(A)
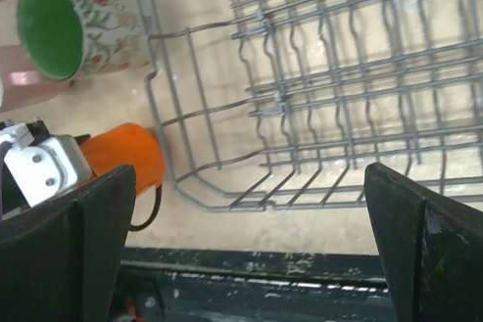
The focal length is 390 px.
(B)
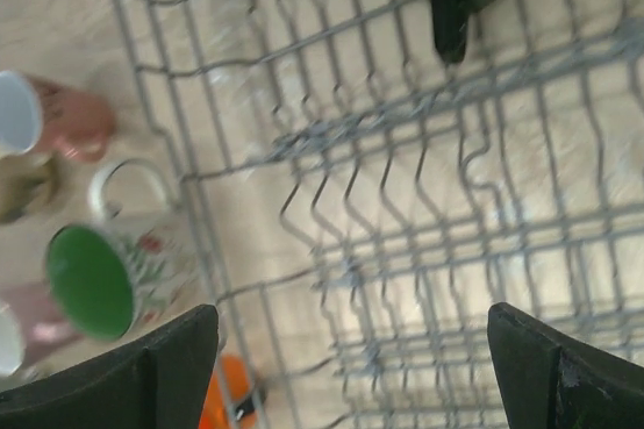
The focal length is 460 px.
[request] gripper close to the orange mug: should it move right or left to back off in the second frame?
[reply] right
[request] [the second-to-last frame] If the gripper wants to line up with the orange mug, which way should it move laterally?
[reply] left
